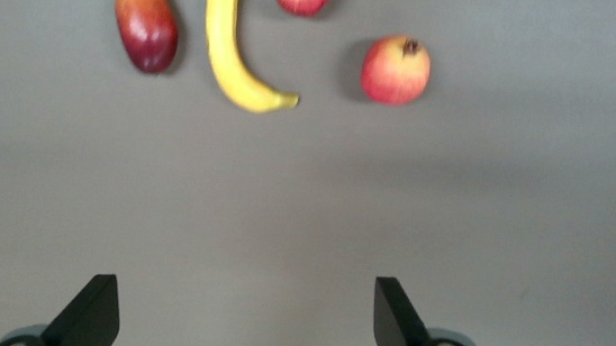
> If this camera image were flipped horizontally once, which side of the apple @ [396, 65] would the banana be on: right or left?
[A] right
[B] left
A
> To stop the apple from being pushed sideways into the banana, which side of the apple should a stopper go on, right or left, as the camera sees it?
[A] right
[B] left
B
